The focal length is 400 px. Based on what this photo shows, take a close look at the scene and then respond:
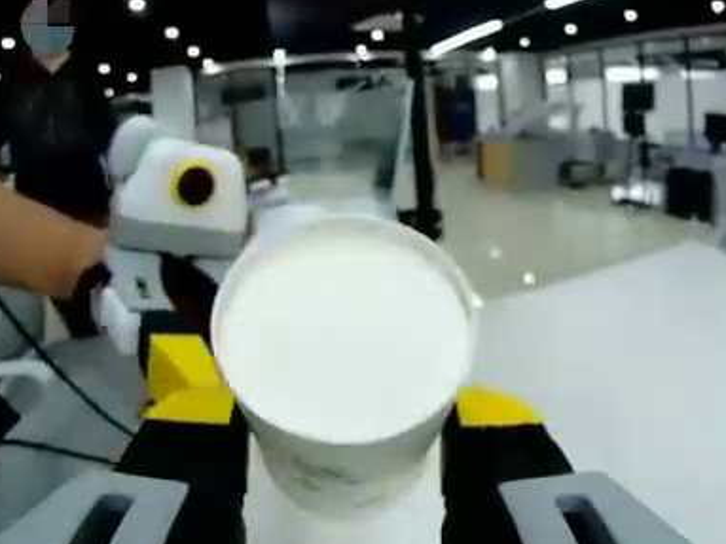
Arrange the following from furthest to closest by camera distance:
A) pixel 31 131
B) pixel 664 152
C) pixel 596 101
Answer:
pixel 596 101 > pixel 664 152 > pixel 31 131

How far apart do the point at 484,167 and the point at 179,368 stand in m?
5.660

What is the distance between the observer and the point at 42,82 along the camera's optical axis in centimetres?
90.8

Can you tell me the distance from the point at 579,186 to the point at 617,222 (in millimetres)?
1543

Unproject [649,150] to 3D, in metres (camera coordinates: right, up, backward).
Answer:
(3.918, 1.451, -4.236)

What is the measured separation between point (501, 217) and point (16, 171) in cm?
430.6

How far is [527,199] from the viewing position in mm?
4710

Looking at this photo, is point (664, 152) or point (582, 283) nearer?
point (582, 283)

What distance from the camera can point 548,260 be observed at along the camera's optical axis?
9.951ft

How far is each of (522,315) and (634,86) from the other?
440.3cm

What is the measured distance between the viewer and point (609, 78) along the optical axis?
4382mm

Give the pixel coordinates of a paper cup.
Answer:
(340,361)

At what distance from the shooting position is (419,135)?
0.734m

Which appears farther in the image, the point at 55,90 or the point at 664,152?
the point at 664,152

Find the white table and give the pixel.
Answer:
(700, 397)

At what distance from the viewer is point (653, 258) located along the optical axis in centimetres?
81.0

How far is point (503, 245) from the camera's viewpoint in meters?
3.464

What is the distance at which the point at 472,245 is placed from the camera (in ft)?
11.550

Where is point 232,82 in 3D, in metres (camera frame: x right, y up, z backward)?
(-2.110, 3.019, -5.692)
